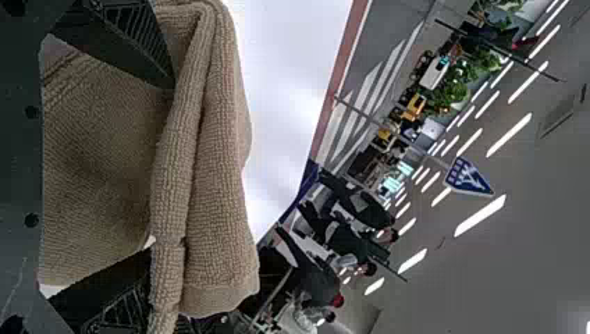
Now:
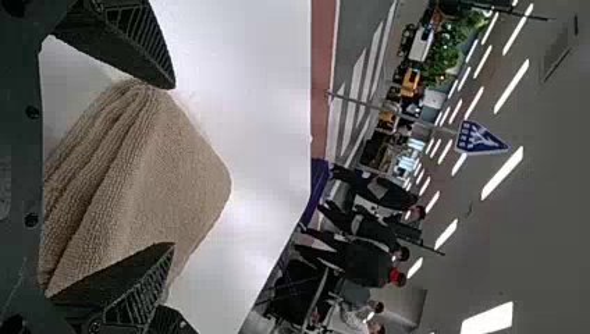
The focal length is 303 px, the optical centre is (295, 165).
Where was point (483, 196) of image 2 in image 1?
[457, 233]
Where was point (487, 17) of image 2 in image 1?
[502, 63]
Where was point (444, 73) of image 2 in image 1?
[449, 106]
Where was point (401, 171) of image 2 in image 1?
[384, 190]
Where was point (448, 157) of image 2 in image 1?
[432, 188]
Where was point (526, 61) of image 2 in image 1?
[529, 115]
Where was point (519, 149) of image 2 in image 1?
[502, 196]
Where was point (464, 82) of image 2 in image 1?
[464, 120]
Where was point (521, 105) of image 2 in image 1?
[513, 155]
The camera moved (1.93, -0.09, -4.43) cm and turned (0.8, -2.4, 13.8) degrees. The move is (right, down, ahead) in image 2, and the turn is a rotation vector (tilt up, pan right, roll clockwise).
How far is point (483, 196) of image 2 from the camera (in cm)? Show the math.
Match in image 1: (457, 233)
Lens distortion: small
With the camera's turn undone = (457, 233) rotated by (-0.8, 2.4, -13.8) degrees = (487, 196)
Parallax in x = 487 − 483 = 4 px, too small to triangulate
Depth by eye ≈ 489.6 cm
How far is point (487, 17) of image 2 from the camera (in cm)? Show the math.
Match in image 1: (502, 63)
Lens distortion: small
With the camera's turn undone = (502, 63) rotated by (-0.8, 2.4, -13.8) degrees = (489, 16)
Parallax in x = 489 − 487 = 2 px, too small to triangulate
Depth by eye ≈ 646.0 cm
